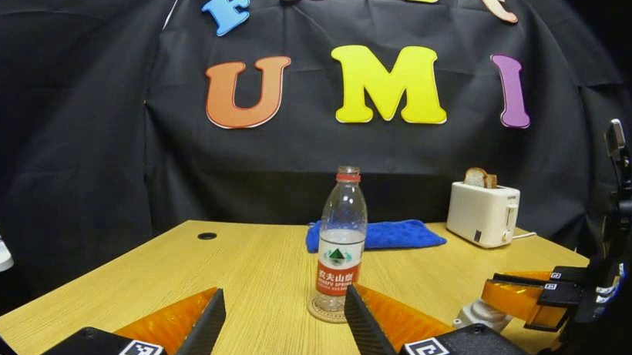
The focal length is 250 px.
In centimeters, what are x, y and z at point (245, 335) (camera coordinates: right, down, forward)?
(-7.7, 20.7, 22.1)

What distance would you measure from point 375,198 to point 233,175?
0.41 metres

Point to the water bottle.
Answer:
(341, 239)

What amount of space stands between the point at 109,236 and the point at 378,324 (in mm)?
824

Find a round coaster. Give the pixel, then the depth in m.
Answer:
(327,317), 0.263 m

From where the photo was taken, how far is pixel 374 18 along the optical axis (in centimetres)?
63.6

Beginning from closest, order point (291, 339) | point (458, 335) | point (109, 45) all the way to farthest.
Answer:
point (458, 335) < point (291, 339) < point (109, 45)

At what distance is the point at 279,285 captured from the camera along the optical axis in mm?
354

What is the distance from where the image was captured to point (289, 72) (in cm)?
67.3

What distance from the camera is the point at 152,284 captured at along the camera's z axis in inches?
11.91

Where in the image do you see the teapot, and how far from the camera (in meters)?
(479, 313), 0.164 meters

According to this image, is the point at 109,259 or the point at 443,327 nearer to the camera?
the point at 443,327

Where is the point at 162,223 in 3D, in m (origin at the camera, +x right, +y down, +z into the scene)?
(-0.543, 0.182, 0.737)

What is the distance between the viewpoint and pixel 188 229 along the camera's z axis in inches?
24.14

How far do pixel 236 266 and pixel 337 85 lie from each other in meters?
0.58

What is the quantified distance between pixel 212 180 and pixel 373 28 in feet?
2.48

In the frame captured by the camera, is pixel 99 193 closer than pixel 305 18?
Yes

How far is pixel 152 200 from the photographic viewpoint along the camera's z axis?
0.71m

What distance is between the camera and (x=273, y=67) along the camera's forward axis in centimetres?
68.1

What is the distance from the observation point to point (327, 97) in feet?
2.15
